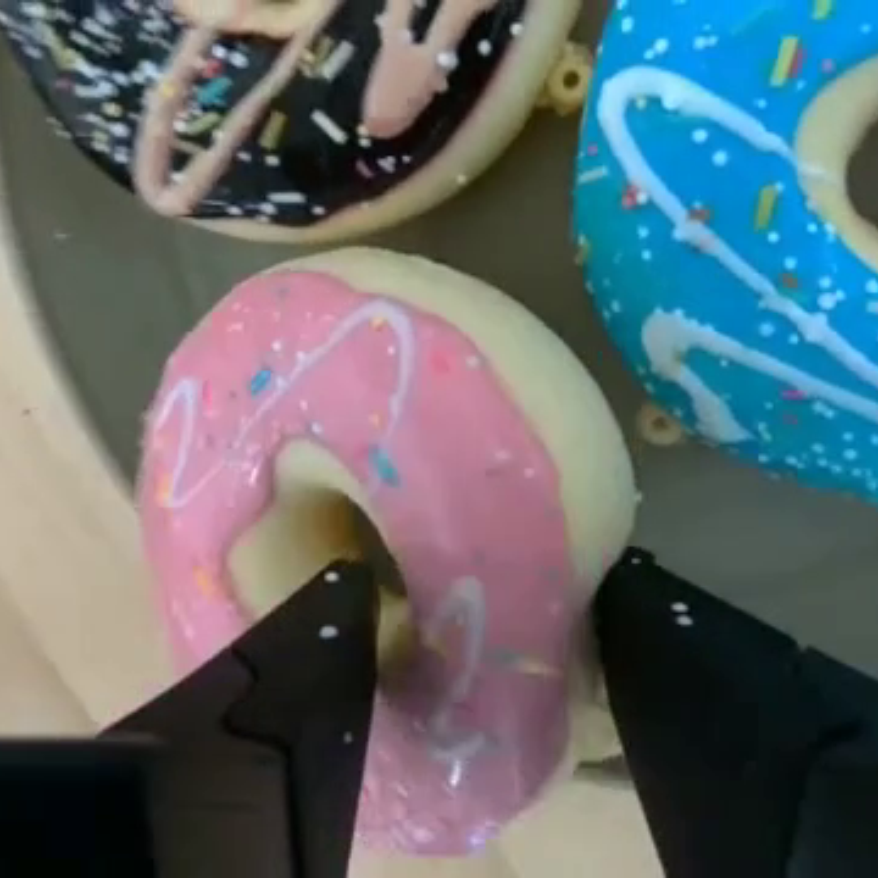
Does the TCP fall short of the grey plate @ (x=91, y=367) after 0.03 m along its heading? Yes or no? Yes
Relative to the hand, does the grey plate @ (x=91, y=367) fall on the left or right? Left
